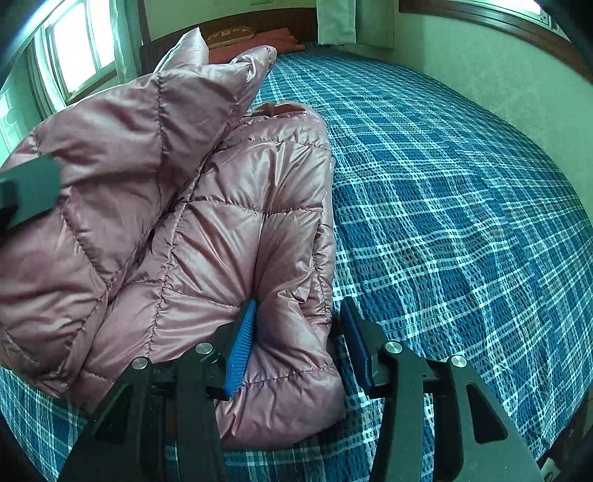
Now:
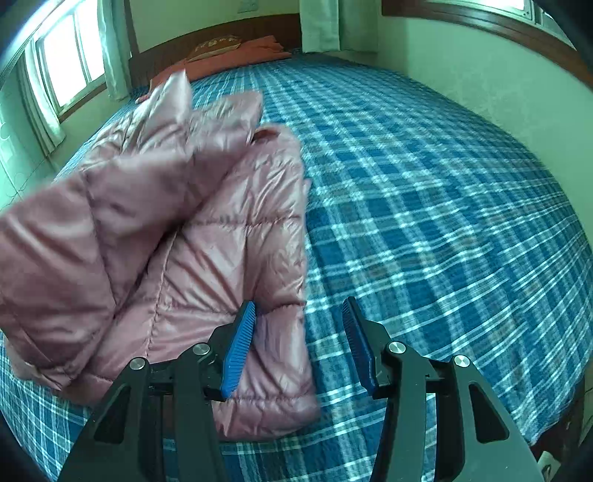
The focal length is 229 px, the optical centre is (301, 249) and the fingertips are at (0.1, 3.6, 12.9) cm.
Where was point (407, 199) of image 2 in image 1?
[435, 185]
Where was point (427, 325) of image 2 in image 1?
[461, 318]
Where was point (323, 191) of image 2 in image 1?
[349, 171]
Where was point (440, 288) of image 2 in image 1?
[473, 278]
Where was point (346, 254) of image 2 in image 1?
[375, 236]
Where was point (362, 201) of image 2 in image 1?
[389, 182]
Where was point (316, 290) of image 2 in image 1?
[343, 275]
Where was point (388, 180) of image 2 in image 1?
[415, 164]
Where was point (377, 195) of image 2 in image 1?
[404, 178]
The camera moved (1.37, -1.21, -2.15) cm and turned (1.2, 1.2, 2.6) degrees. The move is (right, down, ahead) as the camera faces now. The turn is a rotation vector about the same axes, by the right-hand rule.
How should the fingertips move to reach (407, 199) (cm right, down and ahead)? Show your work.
In image 1: (435, 185)
Lens distortion: too large to triangulate
Estimated depth ≈ 21.4 cm
Right of the camera ≈ 11.0 cm
Down from the camera ≈ -5.2 cm
From the fingertips = (right, down, depth) − fingertips = (11.0, -5.2, 21.4) − (0.1, 3.6, 12.9) = (10.9, -8.8, 8.5) cm
If I closed now, would that point be between the fingertips? no
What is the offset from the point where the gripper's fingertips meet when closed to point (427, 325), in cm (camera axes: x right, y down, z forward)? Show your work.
In image 1: (461, 318)
Lens distortion: too large to triangulate
Estimated depth ≈ 13.9 cm
Right of the camera ≈ 9.0 cm
Down from the camera ≈ 5.4 cm
From the fingertips = (right, down, depth) − fingertips = (9.0, 5.4, 13.9) − (0.1, 3.6, 12.9) = (8.9, 1.8, 1.0) cm
If I closed now, would that point be between the fingertips? no
